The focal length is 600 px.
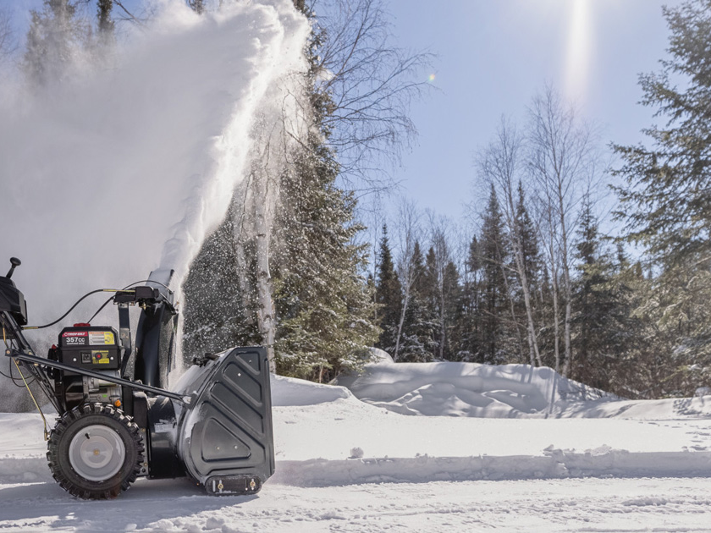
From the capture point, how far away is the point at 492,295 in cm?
3244

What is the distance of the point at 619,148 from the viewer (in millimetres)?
14359

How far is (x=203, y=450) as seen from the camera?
2560 millimetres

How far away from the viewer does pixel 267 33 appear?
7.64 meters

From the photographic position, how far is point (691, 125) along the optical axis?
13741 millimetres

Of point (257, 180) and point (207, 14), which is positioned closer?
point (207, 14)

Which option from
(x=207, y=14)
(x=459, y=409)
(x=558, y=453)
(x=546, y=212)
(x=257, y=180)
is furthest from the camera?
(x=546, y=212)

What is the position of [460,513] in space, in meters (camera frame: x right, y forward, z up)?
(0.41, 2.39, -0.97)

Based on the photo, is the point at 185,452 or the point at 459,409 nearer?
the point at 185,452

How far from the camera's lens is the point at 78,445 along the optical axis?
8.09 ft

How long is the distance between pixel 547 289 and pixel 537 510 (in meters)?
23.2

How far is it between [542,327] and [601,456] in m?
17.5

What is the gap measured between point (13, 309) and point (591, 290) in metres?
20.7

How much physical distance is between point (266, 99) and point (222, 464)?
7309 millimetres

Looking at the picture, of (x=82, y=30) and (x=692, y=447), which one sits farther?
(x=82, y=30)

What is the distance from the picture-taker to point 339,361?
14184 mm

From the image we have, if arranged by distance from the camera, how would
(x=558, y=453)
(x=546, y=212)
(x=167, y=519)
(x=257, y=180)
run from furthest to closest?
1. (x=546, y=212)
2. (x=257, y=180)
3. (x=558, y=453)
4. (x=167, y=519)

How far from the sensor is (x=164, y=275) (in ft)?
10.1

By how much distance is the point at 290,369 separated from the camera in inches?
493

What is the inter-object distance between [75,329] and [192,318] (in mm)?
9451

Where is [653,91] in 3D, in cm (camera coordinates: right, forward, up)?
(680, 1409, 400)

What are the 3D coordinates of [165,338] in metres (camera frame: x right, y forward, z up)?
(-0.97, 3.02, -0.37)

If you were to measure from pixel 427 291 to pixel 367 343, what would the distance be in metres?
15.7
